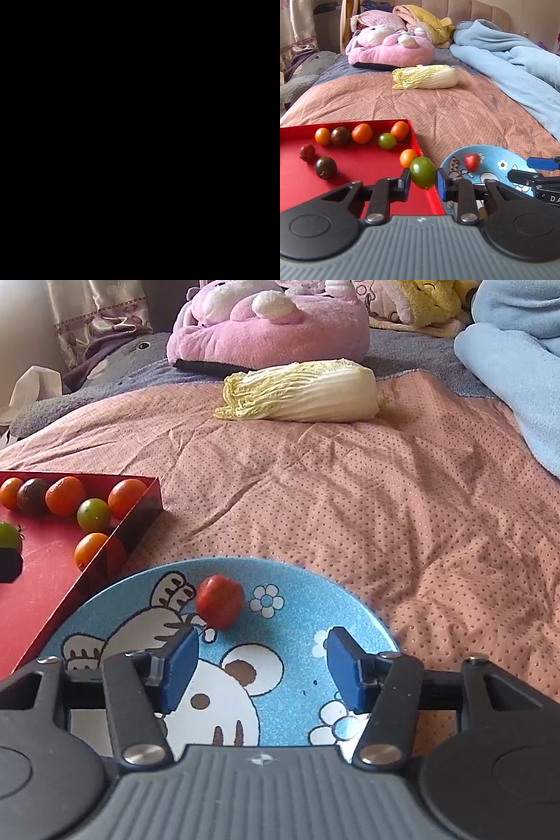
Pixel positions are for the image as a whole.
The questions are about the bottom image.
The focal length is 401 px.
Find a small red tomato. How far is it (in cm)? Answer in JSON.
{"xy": [217, 600], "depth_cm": 22.9}
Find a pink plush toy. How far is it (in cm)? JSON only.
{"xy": [268, 325], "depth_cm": 53.5}
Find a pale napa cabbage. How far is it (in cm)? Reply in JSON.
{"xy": [301, 397], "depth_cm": 45.2}
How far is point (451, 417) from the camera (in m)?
0.413
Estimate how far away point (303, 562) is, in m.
0.281
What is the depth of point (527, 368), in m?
0.367
